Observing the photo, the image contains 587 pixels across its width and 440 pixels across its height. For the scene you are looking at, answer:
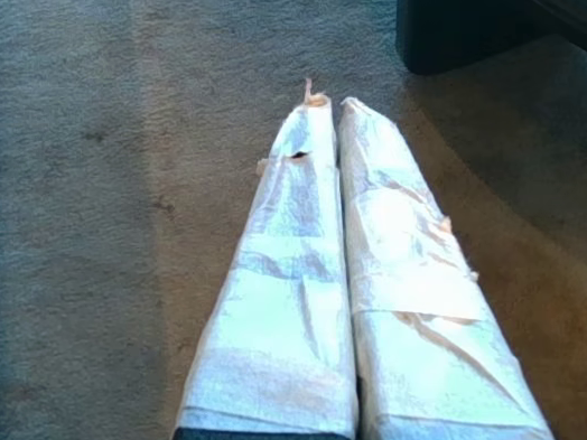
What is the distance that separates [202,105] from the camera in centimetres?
79.5

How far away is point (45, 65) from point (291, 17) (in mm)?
290

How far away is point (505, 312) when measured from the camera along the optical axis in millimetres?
730

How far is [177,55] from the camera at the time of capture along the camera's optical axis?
817 mm

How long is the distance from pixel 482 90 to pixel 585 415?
35.2cm

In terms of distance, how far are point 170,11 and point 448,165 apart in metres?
0.37

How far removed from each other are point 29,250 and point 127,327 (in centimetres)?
13.1

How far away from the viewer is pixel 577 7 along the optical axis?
12.79 inches

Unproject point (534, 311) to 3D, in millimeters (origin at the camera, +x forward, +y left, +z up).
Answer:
(733, -235, -89)

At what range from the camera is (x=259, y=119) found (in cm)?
79.3

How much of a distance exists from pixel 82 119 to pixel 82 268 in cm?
17.0

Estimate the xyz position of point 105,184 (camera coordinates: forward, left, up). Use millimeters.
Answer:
(759, 200, 38)

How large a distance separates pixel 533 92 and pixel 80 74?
51.2 cm

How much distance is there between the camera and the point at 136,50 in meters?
0.82

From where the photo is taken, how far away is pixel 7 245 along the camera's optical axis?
73.0 centimetres

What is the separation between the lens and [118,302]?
71.7 centimetres

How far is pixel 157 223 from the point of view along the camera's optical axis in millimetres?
747

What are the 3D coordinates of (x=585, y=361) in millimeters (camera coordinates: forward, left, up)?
(719, -277, -134)
